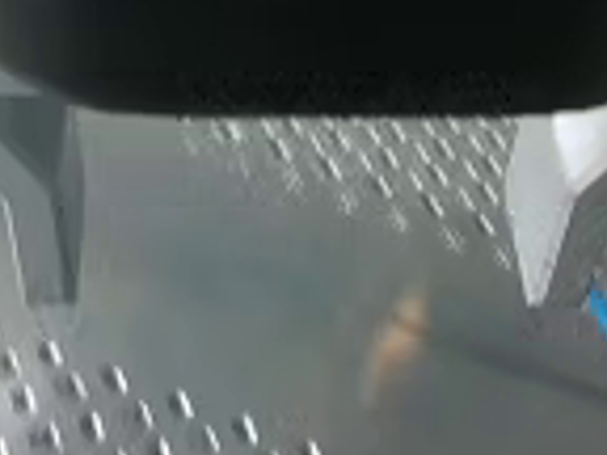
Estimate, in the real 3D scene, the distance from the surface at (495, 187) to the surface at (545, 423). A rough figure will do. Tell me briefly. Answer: Taking depth into account, the surface at (495, 187) and the surface at (545, 423) are 5 inches apart.
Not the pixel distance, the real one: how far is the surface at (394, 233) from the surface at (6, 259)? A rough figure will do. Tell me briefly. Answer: As the crow flies, the surface at (394, 233) to the surface at (6, 259) is 6 inches.
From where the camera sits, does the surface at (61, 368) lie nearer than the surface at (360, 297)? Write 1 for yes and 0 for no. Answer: 1
